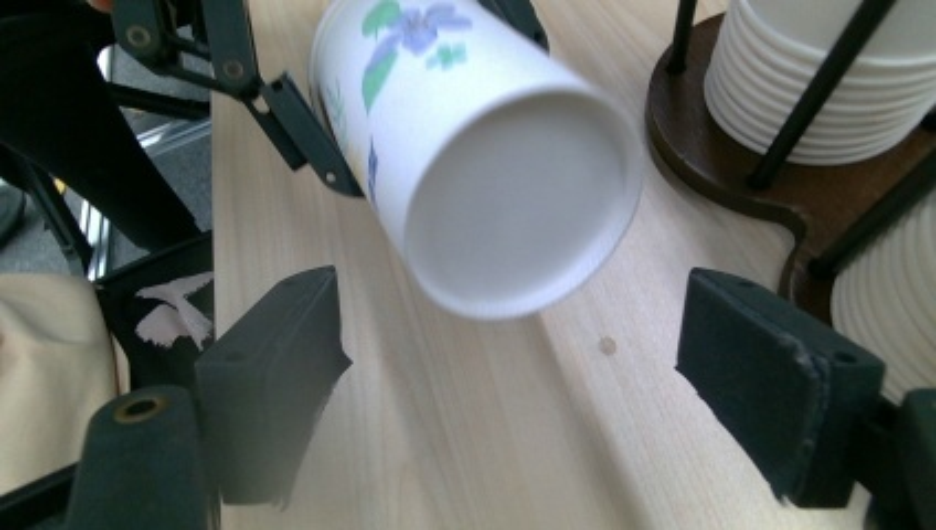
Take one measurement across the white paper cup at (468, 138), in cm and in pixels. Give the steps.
Physical size ≈ 4.7 cm
Edge pixels: (368, 194), (578, 77)
Size in pixels = √((578 - 368)² + (194 - 77)²) = 240 px
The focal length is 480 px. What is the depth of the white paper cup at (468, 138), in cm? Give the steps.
Distance from the camera = focal length × physical size / size in pixels = 480 × 4.7 / 240 = 9.4 cm
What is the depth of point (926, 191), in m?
0.11
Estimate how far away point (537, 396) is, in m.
0.17
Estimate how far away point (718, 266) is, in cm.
17.4
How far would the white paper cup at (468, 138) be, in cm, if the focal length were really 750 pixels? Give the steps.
Distance from the camera = focal length × physical size / size in pixels = 750 × 4.7 / 240 = 14.7 cm
